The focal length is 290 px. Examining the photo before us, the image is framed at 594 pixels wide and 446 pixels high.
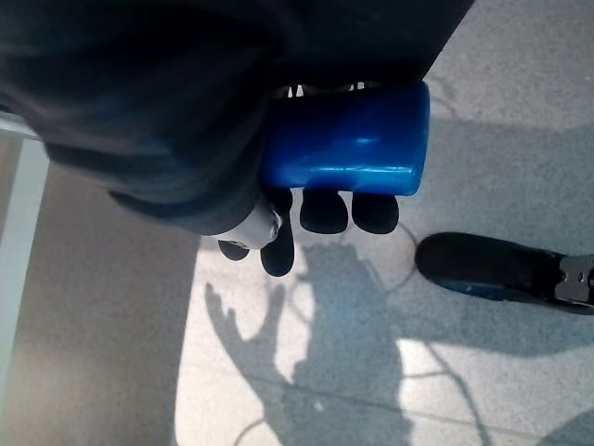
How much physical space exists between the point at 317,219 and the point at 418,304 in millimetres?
341

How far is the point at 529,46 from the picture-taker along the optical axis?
38.1 cm

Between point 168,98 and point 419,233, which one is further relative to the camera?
point 419,233

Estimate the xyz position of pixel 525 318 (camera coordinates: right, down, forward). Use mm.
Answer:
(314, 105, 377)

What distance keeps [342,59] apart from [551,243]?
17.61 inches

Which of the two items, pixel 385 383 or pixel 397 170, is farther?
pixel 385 383

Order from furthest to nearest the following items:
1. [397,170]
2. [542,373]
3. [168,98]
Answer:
[542,373] → [397,170] → [168,98]

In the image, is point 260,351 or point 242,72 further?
point 260,351

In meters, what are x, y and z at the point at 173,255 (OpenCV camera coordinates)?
(-0.174, 0.029, 0.466)

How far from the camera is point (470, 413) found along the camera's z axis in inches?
14.75

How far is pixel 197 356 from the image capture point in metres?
0.437

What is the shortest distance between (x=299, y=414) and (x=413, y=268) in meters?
0.256

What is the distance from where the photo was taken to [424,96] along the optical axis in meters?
0.087

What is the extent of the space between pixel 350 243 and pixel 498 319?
0.212 meters

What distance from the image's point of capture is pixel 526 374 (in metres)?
0.370

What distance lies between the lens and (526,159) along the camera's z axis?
376 mm

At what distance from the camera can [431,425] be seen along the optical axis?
380mm

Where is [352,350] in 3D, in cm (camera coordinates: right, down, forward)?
(9.6, 15.7, 40.4)

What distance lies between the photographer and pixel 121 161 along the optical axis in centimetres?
7.1

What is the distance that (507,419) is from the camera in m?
0.367

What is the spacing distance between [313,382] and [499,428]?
9.40 inches

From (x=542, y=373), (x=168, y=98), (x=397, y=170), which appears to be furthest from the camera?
(x=542, y=373)

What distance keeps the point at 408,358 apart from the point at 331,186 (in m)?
0.375
